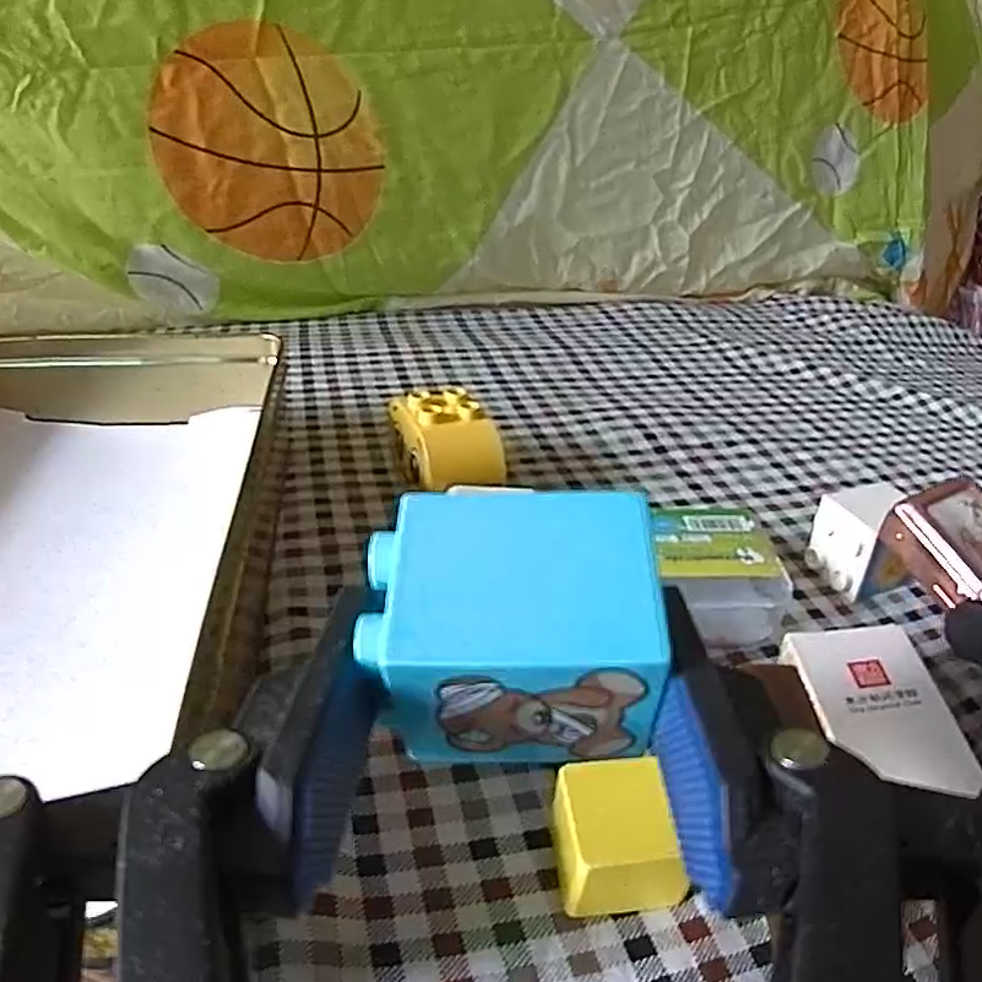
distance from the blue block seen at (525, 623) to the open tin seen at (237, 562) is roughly 119 millimeters
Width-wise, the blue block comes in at 43 millimeters.
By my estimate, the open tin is 187 millimeters from the camera.
